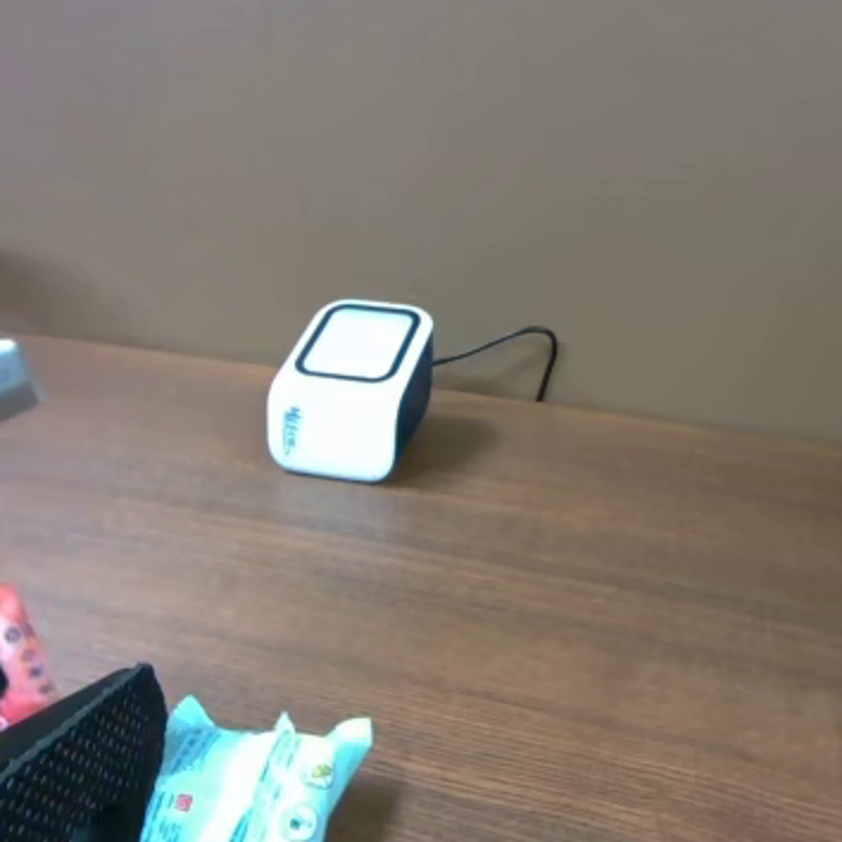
> Is the snack bag located at <248, 786> positioned less than 13 inches from the arm's fingertips? Write 1 for yes and 0 for no.
1
